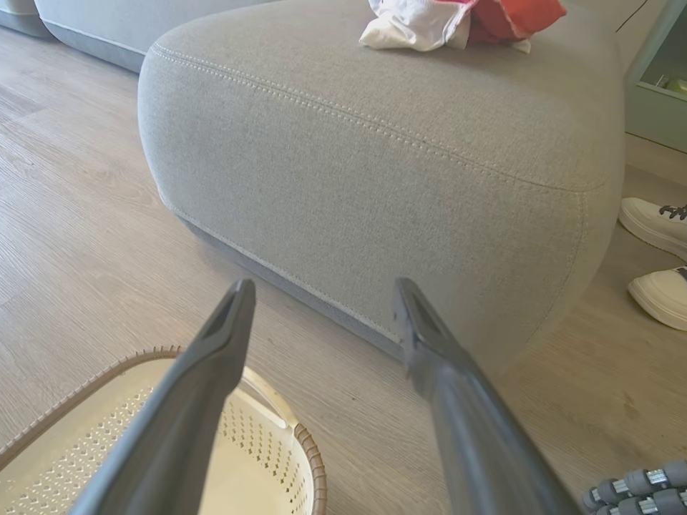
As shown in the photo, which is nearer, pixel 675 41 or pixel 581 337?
pixel 581 337

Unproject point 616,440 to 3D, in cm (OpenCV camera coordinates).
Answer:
(37.7, 25.4, 48.3)

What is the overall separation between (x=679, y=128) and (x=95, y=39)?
191.6cm

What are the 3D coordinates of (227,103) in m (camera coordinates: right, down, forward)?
(-0.120, -0.160, 0.351)

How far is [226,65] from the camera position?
13.82 inches

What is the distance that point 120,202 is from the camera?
2.207 feet

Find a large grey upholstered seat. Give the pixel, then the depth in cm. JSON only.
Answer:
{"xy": [380, 164], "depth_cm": 29.9}

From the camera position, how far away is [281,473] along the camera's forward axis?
35.8 centimetres

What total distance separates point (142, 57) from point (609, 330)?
4.238ft

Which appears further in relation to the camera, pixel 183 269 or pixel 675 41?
pixel 675 41

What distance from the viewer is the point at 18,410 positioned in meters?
0.400

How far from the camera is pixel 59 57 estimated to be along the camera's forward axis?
110.8cm

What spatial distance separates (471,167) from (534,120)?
0.078 meters

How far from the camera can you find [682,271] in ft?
2.080

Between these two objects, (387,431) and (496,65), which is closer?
(496,65)

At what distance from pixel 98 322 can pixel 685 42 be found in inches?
71.89

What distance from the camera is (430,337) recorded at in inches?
3.15

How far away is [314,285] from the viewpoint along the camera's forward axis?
0.429 m
